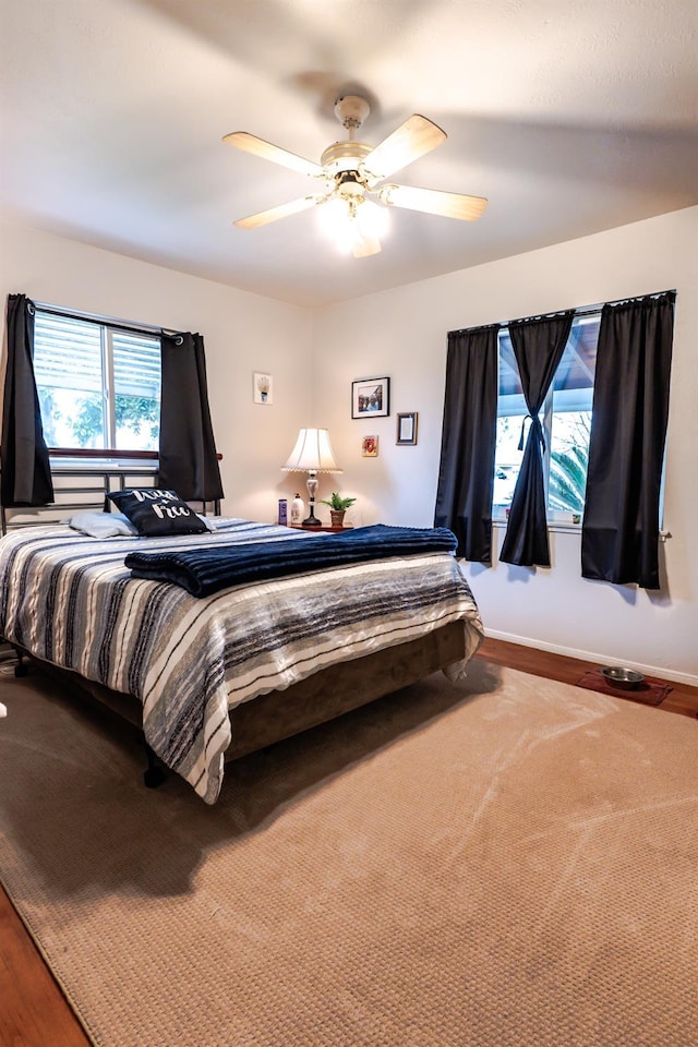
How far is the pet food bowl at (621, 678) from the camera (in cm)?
301.0
